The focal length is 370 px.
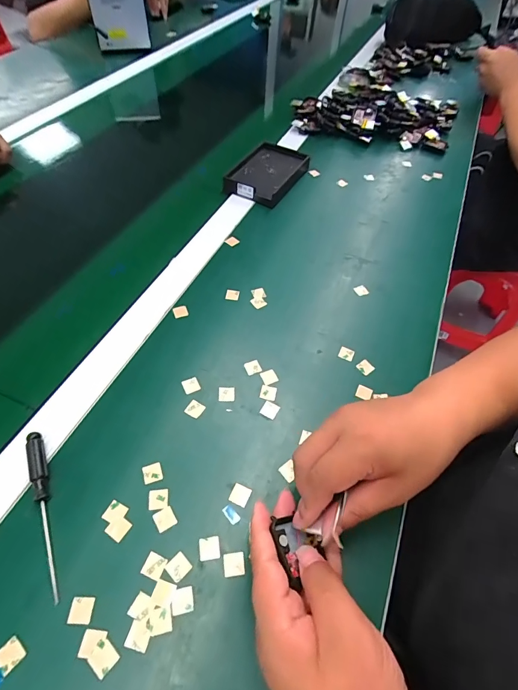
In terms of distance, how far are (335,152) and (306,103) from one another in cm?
16.3

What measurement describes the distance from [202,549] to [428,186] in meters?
0.65

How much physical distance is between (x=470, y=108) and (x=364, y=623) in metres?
1.05

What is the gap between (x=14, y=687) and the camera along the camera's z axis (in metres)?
0.24

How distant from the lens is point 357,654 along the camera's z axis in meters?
0.20

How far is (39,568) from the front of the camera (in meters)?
0.28

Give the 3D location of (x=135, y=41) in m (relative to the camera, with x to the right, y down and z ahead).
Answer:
(-0.310, -0.764, 0.926)

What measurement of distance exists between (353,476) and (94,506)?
0.694 feet

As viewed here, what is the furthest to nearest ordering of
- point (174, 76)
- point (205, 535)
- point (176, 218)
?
point (174, 76) → point (176, 218) → point (205, 535)

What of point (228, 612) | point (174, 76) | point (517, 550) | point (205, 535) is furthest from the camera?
point (174, 76)

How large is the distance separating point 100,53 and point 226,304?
2.971 ft

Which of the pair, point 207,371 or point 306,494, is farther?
point 207,371

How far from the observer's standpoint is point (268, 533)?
0.844 feet

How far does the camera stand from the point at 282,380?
1.267 feet

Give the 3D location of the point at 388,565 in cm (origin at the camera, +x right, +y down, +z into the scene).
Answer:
(10.1, 17.1, 28.6)

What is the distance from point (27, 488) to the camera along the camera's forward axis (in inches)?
11.97

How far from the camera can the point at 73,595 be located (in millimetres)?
268

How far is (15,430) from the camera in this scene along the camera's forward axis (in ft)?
1.13

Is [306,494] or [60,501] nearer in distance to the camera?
[306,494]

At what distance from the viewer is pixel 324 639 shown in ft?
0.67

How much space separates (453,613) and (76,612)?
0.883 ft

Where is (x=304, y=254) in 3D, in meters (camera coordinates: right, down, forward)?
(0.061, -0.122, 0.497)

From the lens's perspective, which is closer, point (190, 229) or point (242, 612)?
point (242, 612)
